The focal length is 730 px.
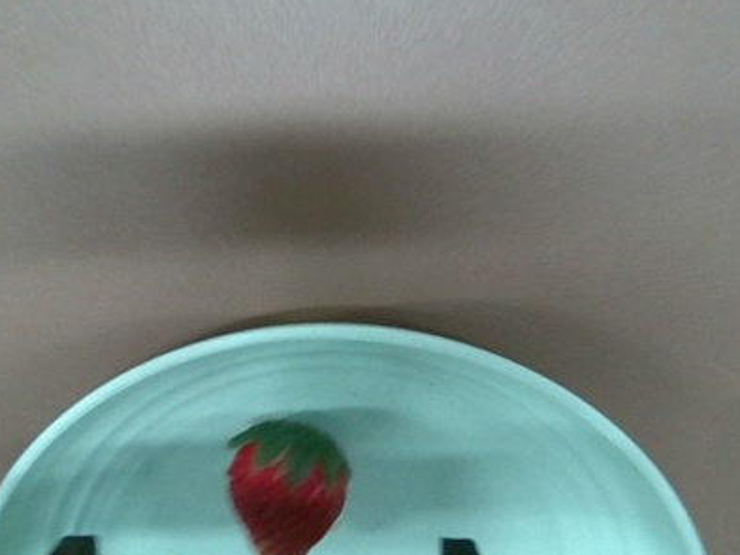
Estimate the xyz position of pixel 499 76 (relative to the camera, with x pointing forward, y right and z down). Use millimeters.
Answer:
(174, 30, -47)

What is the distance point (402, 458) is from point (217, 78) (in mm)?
109

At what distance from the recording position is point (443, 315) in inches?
7.49

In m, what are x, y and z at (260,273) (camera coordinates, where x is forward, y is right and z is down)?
(0.185, -0.028, -0.001)

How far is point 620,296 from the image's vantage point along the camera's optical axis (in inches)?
7.51

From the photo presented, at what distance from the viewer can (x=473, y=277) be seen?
7.39 inches

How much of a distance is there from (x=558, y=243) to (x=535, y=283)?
0.011 m

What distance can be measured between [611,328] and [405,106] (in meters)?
0.078

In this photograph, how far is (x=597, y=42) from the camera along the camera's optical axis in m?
0.172

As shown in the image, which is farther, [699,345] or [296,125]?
[699,345]

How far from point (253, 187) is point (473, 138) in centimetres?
5.5

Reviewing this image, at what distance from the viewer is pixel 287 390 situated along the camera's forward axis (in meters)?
0.187

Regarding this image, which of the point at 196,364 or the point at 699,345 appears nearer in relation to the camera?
the point at 196,364

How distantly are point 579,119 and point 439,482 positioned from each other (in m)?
0.100

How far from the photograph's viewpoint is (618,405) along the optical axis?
0.200 metres

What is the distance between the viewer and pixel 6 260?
0.182 meters

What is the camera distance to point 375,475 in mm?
198

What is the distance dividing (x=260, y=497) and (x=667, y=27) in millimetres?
147

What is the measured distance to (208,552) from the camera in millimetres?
203

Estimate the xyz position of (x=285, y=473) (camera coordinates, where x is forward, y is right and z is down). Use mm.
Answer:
(179, -21, 49)
